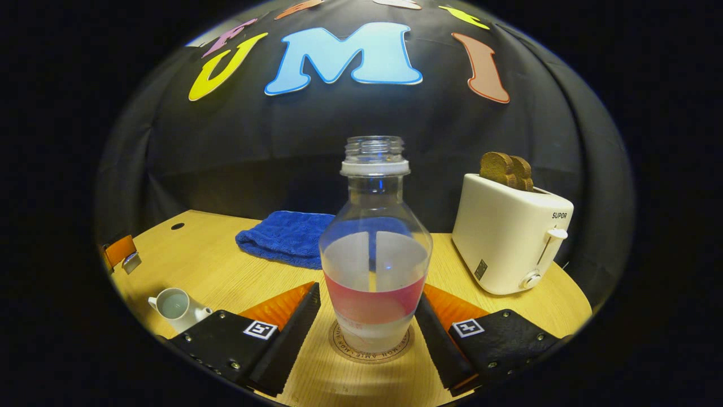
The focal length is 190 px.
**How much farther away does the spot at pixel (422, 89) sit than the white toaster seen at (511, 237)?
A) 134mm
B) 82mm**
A

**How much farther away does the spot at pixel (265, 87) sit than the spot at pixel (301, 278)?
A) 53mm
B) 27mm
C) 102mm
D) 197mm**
A

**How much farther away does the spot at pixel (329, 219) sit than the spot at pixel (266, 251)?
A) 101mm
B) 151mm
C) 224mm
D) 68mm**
A

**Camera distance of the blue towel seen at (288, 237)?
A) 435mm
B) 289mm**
B

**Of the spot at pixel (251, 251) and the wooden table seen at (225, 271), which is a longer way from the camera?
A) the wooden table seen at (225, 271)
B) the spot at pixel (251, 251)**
B

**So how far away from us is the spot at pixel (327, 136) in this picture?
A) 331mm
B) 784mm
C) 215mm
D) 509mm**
A

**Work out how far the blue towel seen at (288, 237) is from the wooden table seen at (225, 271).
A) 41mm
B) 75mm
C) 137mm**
C

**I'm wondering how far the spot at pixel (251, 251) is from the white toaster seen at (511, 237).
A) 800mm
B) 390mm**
B

